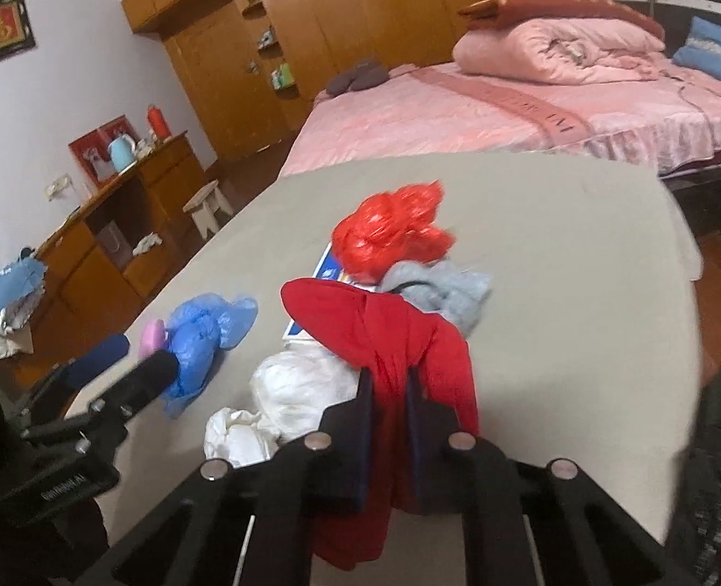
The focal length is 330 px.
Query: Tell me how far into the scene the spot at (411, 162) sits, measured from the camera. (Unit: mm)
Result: 406mm.
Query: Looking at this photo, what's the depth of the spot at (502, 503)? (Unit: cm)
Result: 5cm.
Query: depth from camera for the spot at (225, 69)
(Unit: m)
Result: 2.80m.
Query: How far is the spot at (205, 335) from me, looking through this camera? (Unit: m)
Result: 0.24m.
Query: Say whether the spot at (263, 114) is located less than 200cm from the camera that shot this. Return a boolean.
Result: False
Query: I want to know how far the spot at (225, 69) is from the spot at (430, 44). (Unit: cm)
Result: 215cm.
